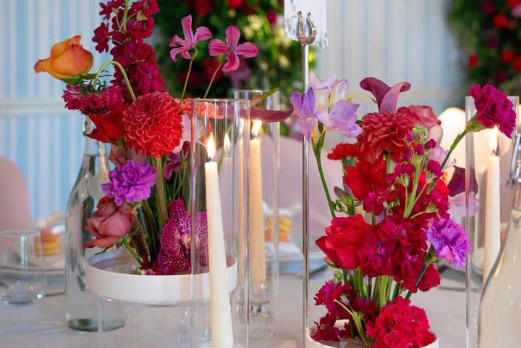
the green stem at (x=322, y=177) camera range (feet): 4.0
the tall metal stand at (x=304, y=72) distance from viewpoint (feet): 4.3
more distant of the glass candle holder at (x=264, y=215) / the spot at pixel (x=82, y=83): glass candle holder at (x=264, y=215)
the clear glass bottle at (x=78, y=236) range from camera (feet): 4.9
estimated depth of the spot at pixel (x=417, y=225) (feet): 3.9
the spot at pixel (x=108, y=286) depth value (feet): 4.4
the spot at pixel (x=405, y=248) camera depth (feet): 3.9
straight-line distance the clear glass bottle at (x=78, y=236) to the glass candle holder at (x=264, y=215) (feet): 0.9
